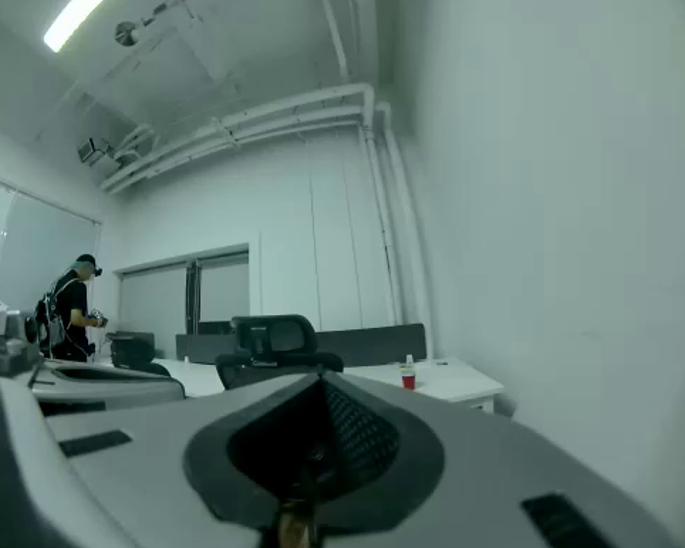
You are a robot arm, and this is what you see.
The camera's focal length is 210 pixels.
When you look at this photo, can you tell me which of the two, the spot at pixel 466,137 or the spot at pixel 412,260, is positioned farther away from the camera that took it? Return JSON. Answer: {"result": "spot at pixel 412,260"}
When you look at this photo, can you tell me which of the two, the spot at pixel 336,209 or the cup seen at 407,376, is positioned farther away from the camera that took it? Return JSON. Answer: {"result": "spot at pixel 336,209"}
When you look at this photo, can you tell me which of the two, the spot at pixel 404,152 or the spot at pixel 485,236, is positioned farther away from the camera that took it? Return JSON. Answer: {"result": "spot at pixel 404,152"}
